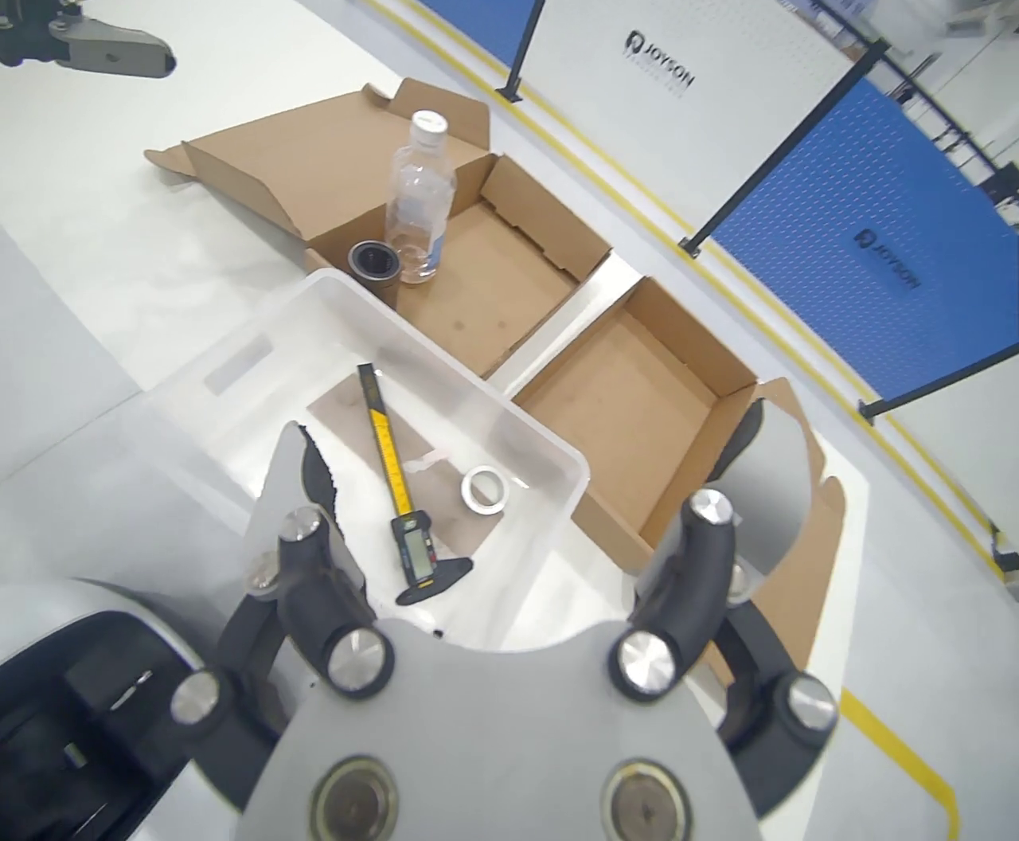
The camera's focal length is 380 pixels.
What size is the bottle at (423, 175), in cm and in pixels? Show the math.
Physical span ≈ 17.9 cm
Endpoints: (410, 283), (432, 112)
Apparent span = √((432 − 410)² + (283 − 112)²) = 172 px
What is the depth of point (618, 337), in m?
0.547
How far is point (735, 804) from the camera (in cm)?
4.4
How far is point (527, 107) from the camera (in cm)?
226.5
